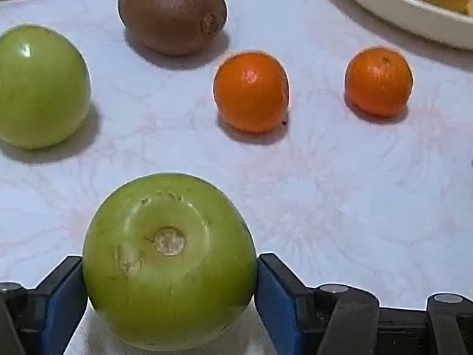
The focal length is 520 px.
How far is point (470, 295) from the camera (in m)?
0.182
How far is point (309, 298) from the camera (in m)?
0.113
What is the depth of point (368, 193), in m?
0.220
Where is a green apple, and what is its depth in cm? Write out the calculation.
Position in the image: (170, 259)
Edges: (169, 173), (169, 350)
Apparent size = 350 − 173 = 177 px
Physical size ≈ 4.8 cm
Depth = focal length × physical size ÷ apparent size = 520 × 4.8 ÷ 177 = 14.1 cm
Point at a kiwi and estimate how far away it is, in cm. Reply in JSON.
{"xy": [173, 13], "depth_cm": 26.4}
